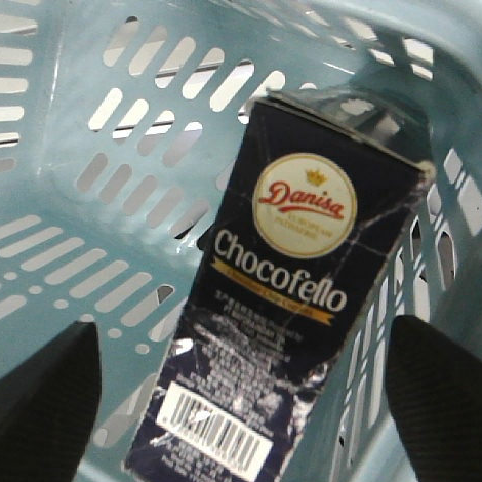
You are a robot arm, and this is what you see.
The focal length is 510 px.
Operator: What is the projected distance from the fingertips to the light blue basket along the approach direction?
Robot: 22.2 cm
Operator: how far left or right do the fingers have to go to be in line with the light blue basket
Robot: Left 9.9 cm
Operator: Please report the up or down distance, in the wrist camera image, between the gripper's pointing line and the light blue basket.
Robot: Up 1.7 cm
